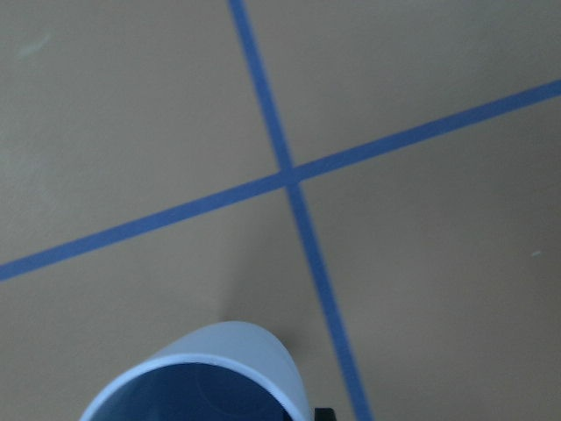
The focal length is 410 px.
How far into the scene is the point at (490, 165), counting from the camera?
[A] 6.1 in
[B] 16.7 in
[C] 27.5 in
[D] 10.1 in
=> D
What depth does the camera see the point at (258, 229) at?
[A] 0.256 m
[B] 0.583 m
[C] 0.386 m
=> A
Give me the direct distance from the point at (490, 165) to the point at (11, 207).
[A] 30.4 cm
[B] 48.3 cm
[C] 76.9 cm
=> A
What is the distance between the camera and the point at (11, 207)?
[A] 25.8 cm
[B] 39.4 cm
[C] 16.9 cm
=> A
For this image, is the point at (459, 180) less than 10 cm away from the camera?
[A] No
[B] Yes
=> A
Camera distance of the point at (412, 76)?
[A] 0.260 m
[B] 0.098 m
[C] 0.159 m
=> A
